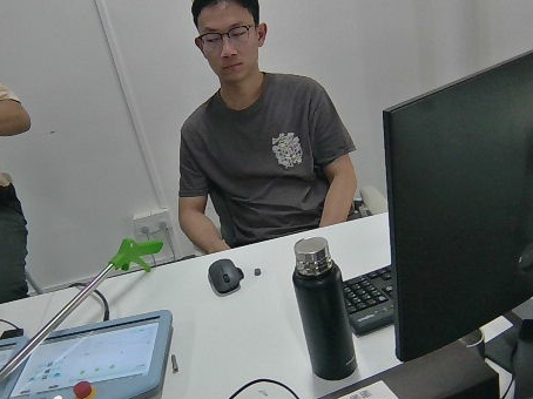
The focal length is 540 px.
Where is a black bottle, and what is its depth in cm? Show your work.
Location: (318, 284)
Opposite edges: (300, 313), (344, 304)
Span in pixels = √((344 - 300)² + (313 - 304)²) = 45 px
True span ≈ 6.4 cm
Distance from the camera = focal length · true span / span in pixels = 540 · 6.4 / 45 = 76.8 cm
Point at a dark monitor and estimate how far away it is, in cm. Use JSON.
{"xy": [491, 153], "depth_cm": 55.9}
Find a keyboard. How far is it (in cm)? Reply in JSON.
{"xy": [368, 293], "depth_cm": 96.7}
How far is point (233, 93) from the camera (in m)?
1.54
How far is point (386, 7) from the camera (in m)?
2.23
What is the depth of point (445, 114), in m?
0.52
